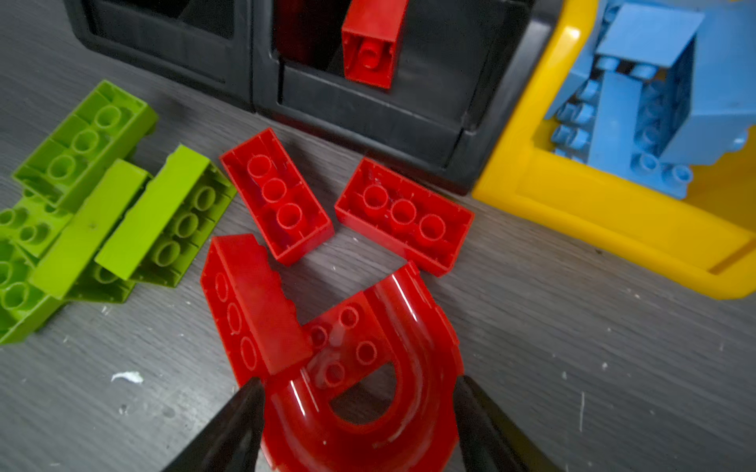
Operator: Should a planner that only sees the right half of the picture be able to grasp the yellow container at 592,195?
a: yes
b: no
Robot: a
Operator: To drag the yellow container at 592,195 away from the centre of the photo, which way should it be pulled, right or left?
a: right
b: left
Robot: a
